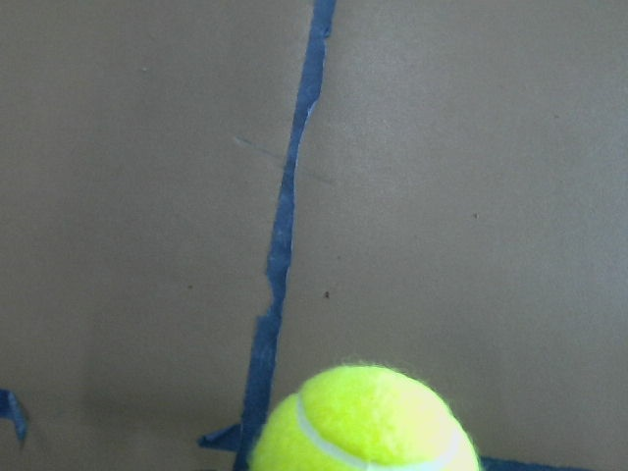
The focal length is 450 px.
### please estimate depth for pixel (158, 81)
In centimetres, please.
20.7 cm

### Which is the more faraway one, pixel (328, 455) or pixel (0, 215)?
Pixel (0, 215)

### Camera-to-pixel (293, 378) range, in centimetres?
18.0 cm

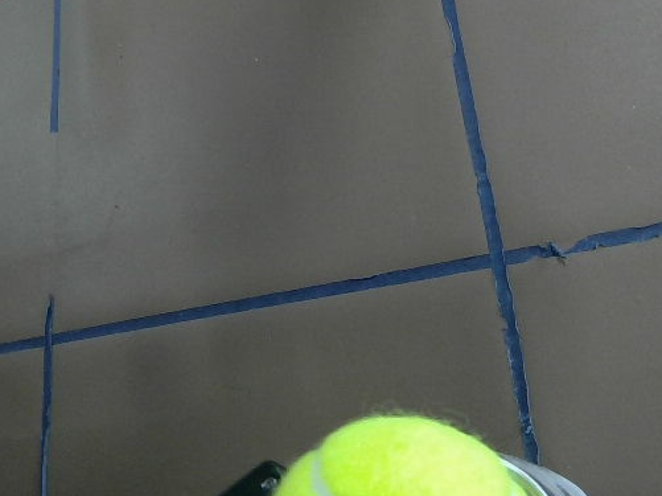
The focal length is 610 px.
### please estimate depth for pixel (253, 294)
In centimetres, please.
48.9 cm

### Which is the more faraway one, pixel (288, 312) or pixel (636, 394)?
Pixel (288, 312)

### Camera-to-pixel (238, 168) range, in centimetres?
51.9 cm

